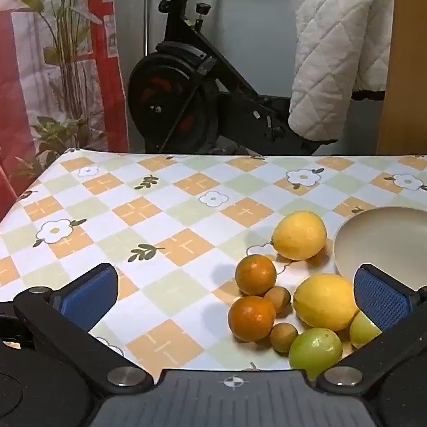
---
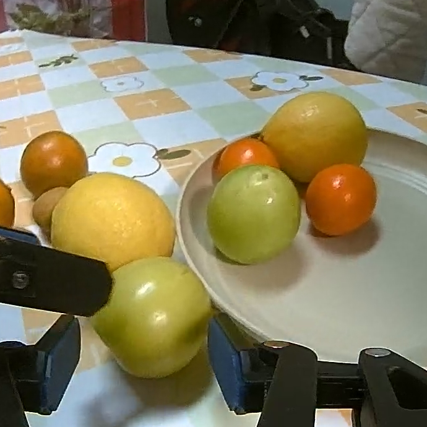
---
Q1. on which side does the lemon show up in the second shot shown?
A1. left

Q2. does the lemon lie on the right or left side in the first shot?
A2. right

